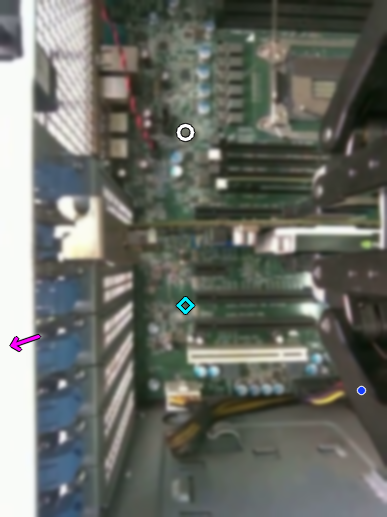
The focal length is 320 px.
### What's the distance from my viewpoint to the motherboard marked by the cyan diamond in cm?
23.4 centimetres

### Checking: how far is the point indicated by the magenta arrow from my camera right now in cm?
8.2 centimetres

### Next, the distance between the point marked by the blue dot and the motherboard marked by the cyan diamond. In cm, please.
16.1 centimetres

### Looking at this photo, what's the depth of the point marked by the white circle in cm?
23.4 centimetres

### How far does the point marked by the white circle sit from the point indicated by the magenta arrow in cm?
19.5 centimetres

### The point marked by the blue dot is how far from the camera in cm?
8.1 centimetres

